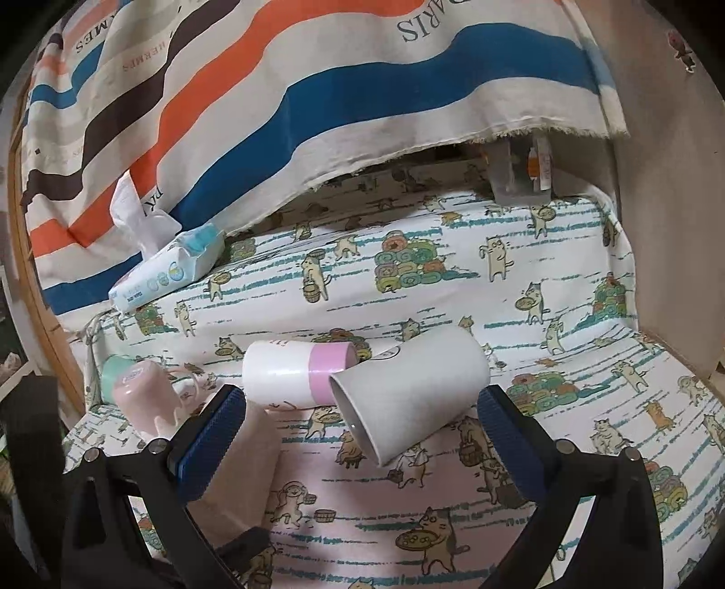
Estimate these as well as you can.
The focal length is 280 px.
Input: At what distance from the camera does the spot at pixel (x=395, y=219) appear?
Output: Close to 32.7 cm.
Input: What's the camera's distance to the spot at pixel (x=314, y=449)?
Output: Roughly 22.5 cm from the viewpoint.
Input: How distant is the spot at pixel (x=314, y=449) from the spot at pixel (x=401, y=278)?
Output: The distance is about 18.8 cm.
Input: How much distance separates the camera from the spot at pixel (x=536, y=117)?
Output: It's 16.3 cm away.
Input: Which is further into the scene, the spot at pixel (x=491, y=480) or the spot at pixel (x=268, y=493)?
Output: The spot at pixel (x=268, y=493).
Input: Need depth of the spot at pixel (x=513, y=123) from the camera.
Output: Roughly 17.5 cm.
